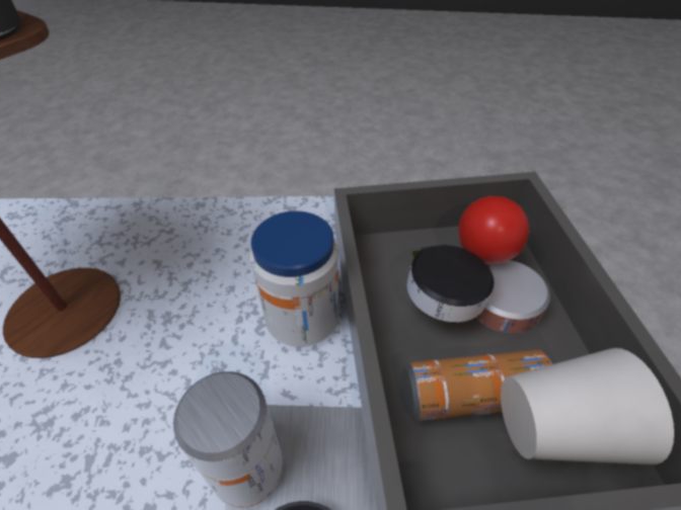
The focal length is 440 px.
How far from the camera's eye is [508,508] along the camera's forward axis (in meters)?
0.309

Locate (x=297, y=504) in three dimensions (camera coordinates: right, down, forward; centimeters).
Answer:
(-3.6, 20.4, 35.9)

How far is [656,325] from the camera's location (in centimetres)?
133.1

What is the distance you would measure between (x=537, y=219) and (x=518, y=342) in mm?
164

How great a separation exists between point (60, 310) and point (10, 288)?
98mm

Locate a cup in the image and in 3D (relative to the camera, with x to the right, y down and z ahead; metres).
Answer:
[589, 411], at (0.179, 0.113, 0.325)

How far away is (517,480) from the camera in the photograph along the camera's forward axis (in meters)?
0.388

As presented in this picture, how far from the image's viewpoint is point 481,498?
378 millimetres

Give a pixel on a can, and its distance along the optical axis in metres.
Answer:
[515,299], 0.480 metres

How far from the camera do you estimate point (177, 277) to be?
0.555 meters

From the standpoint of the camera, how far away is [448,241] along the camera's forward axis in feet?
1.937

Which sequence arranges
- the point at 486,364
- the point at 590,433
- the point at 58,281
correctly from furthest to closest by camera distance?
1. the point at 58,281
2. the point at 486,364
3. the point at 590,433

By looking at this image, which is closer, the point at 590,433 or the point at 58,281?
the point at 590,433

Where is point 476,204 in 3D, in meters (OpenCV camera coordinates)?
(0.149, -0.055, 0.490)

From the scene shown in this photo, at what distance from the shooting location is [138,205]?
654mm

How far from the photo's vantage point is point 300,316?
0.437m

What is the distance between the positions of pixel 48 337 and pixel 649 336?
0.611m

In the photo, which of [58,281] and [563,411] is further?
[58,281]

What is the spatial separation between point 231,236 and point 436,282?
0.300m
